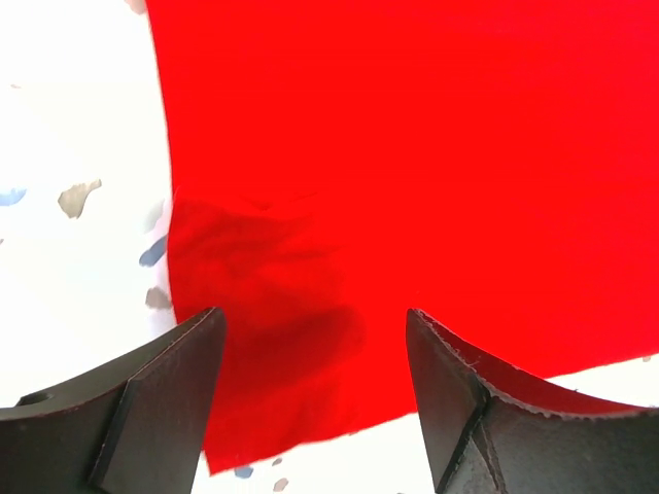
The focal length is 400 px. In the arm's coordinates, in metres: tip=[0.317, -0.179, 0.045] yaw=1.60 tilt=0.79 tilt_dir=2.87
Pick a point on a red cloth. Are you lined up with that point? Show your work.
Red cloth: at (447, 159)
Spot straight below the gripper: (296, 299)
Gap right in the picture ≈ 0.075 m
Gap up in the picture ≈ 0.065 m
Picture right, in the arm's axes = (cos(yaw), sin(yaw)) = (cos(1.60), sin(1.60)) = (-0.029, 1.000)
Picture up, in the arm's axes = (-sin(yaw), cos(yaw)) = (-1.000, -0.029)
Move = gap right · picture right + gap up · picture up = 0.075 · (-0.029, 1.000) + 0.065 · (-1.000, -0.029) = (-0.067, 0.073) m
Target = tip + move = (0.317, -0.179) + (-0.067, 0.073) = (0.250, -0.106) m
Length of the move = √((-0.067)² + 0.073²) = 0.099 m
Lined up (within 0.02 m)? 0.099 ≥ 0.02, so no
